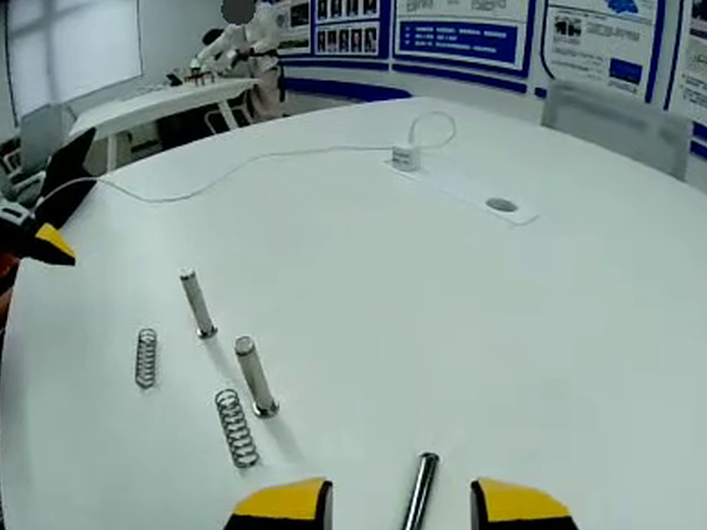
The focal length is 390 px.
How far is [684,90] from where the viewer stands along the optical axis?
1191mm

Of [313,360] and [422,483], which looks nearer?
[422,483]

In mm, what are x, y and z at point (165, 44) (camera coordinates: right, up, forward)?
(-2294, 2629, 3642)

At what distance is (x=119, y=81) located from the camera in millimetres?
3521

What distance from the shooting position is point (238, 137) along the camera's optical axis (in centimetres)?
80.0

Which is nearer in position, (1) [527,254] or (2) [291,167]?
(1) [527,254]

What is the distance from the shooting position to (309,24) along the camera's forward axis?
337.7cm

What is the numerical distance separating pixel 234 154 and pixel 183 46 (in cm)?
436.2

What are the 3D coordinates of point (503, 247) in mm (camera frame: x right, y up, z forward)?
(153, 20, 376)

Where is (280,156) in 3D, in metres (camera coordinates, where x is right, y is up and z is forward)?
(-0.130, 0.190, 0.649)

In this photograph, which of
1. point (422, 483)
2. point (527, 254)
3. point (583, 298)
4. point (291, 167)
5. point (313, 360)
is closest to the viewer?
point (422, 483)

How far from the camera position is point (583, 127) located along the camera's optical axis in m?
0.843

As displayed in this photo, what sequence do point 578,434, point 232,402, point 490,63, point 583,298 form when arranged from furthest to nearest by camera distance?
point 490,63
point 583,298
point 232,402
point 578,434

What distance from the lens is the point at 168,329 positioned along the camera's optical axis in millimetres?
292

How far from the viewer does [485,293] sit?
31.3cm

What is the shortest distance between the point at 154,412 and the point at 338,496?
13.8cm

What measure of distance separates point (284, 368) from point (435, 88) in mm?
2696

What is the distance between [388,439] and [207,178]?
52.5 centimetres

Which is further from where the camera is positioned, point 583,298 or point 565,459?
point 583,298

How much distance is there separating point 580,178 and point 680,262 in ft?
0.863

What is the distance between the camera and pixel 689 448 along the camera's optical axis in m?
0.161

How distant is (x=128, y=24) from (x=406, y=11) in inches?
127.06

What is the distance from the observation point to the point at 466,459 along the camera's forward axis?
18.8 cm
